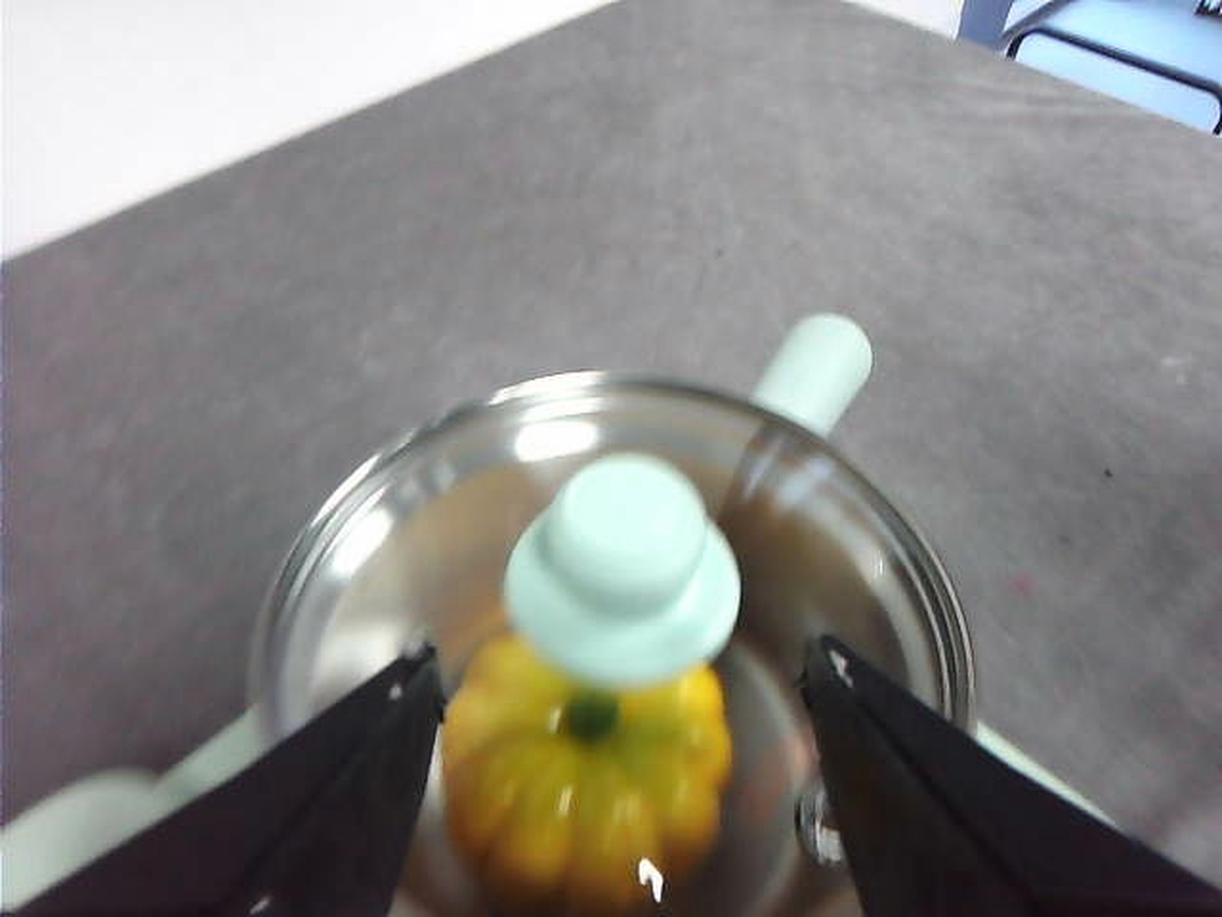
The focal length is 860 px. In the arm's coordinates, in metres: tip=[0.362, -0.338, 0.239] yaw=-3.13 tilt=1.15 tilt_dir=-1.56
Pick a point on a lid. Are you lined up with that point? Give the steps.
Lid: pixel (623, 574)
Going straight down, the gripper lands at: (636, 906)
Error right in the picture ≈ -0.002 m
Error up in the picture ≈ 0.034 m
Picture right, in the arm's axes = (cos(yaw), sin(yaw)) = (cos(-3.13), sin(-3.13)) = (-1.000, -0.012)
Picture up, in the arm's axes = (-sin(yaw), cos(yaw)) = (0.012, -1.000)
Move = error right × picture right + error up × picture up = -0.002 × (-1.000, -0.012) + 0.034 × (0.012, -1.000) = (0.002, -0.034) m
New position = tip + move = (0.362, -0.338) + (0.002, -0.034) = (0.364, -0.372) m
Distance to move = √(0.002² + (-0.034)²) = 0.034 m
Lined up (within 0.02 m)? 0.034 ≥ 0.02, so no
